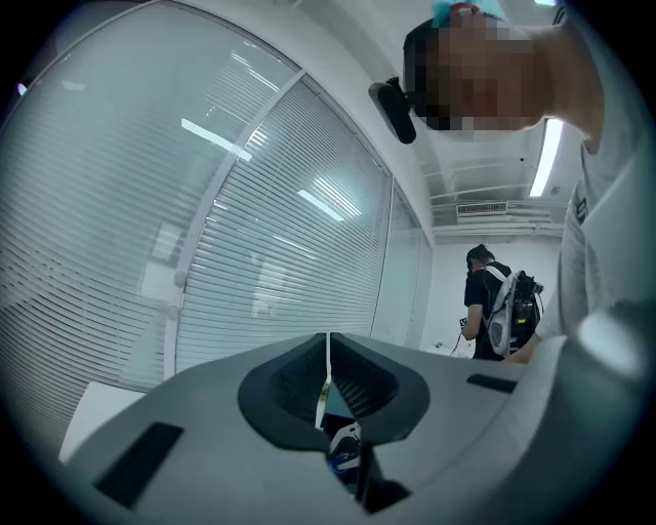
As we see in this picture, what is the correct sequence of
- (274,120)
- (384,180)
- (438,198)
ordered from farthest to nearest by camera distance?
(438,198) → (384,180) → (274,120)

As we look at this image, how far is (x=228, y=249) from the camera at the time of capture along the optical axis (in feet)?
1.43

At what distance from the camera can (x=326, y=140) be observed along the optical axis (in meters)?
0.71

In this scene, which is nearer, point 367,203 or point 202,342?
point 202,342

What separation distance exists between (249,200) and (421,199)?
2362mm

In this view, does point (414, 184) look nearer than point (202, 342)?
No

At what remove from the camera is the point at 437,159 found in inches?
71.06

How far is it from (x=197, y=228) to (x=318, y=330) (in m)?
0.64

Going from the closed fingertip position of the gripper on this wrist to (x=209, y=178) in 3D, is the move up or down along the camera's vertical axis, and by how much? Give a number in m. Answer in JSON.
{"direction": "up", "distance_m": 0.300}

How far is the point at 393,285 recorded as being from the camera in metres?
1.29

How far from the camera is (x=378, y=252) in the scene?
43.10 inches

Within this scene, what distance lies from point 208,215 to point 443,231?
3.38 metres

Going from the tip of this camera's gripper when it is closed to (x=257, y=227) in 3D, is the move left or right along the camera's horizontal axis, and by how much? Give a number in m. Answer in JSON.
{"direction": "left", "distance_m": 0.255}

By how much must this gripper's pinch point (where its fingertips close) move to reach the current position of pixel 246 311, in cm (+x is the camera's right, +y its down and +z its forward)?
(-28.9, 11.8, 37.0)

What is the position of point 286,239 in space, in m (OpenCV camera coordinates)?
(-0.165, -0.085, 0.587)

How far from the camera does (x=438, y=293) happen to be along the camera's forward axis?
101.60 inches

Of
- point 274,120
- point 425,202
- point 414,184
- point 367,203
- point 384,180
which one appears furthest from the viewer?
point 425,202

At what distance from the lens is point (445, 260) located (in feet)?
8.76

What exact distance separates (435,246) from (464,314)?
1.45 meters

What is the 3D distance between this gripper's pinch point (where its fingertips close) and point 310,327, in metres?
0.63

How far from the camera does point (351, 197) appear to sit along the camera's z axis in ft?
2.83

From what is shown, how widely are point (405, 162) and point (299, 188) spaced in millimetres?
1596

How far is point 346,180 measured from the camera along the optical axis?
0.84 m

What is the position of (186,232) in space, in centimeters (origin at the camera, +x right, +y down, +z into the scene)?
(-39.4, -8.0, 33.5)

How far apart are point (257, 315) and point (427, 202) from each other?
2971 mm

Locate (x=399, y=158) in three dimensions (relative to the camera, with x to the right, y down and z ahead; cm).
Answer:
(74.4, -108.8, 138.1)
